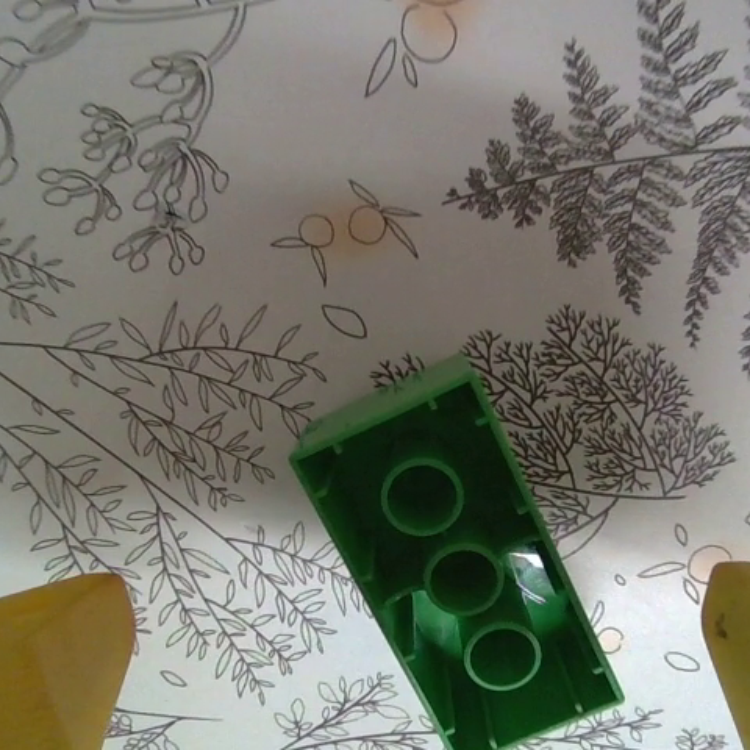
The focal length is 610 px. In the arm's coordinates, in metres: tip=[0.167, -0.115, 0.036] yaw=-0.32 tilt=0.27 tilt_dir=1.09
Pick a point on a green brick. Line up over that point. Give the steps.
Green brick: at (455, 602)
Going straight down, the gripper lands at: (413, 566)
Offset right in the picture ≈ 0.007 m
Offset up in the picture ≈ -0.005 m
Picture right, in the arm's axes = (cos(yaw), sin(yaw)) = (cos(-0.32), sin(-0.32)) = (0.949, -0.315)
Picture up, in the arm's axes = (-sin(yaw), cos(yaw)) = (0.315, 0.949)
Move = offset right × picture right + offset up × picture up = 0.007 × (0.949, -0.315) + (-0.005) × (0.315, 0.949) = (0.005, -0.007) m
New position = tip + move = (0.167, -0.115) + (0.005, -0.007) = (0.172, -0.122) m
Distance to move = √(0.005² + (-0.007)²) = 0.009 m
Lined up before moving (within 0.02 m)? 0.009 < 0.02, so yes
